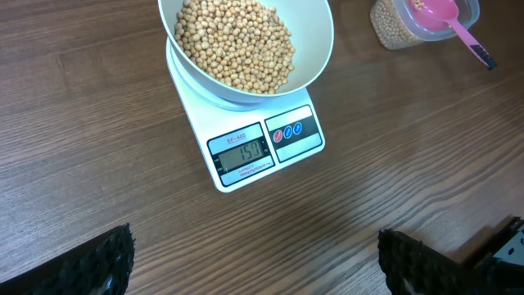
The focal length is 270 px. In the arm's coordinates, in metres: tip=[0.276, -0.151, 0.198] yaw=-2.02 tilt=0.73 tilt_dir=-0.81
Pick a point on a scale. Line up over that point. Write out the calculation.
Scale: pixel (262, 152)
Where the gripper would land: (203, 217)
Offset right in the image: about 0.062 m
Offset up in the image: about 0.074 m
Image right, in the arm's axes = (cos(yaw), sin(yaw)) = (cos(-2.02), sin(-2.02)) = (-0.434, -0.901)
Image up, in the arm's axes = (-sin(yaw), cos(yaw)) = (0.901, -0.434)
Move = offset right * image right + offset up * image up = 0.062 * (-0.434, -0.901) + 0.074 * (0.901, -0.434) = (0.040, -0.088) m
New position = tip + move = (0.276, -0.151) + (0.040, -0.088) = (0.316, -0.239) m
Length of the move = sqrt(0.040^2 + (-0.088)^2) = 0.097 m
Lined up to begin with (within 0.02 m)? 0.097 >= 0.02, so no
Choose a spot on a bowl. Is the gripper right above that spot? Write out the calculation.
Bowl: pixel (314, 56)
Where the gripper would land: (203, 217)
Offset right in the image: about 0.098 m
Offset up in the image: about 0.166 m
Image right, in the arm's axes = (cos(yaw), sin(yaw)) = (cos(-2.02), sin(-2.02)) = (-0.434, -0.901)
Image up, in the arm's axes = (-sin(yaw), cos(yaw)) = (0.901, -0.434)
Move = offset right * image right + offset up * image up = 0.098 * (-0.434, -0.901) + 0.166 * (0.901, -0.434) = (0.107, -0.160) m
New position = tip + move = (0.276, -0.151) + (0.107, -0.160) = (0.383, -0.311) m
Length of the move = sqrt(0.107^2 + (-0.160)^2) = 0.192 m
Lined up (within 0.02 m)? 0.192 >= 0.02, so no
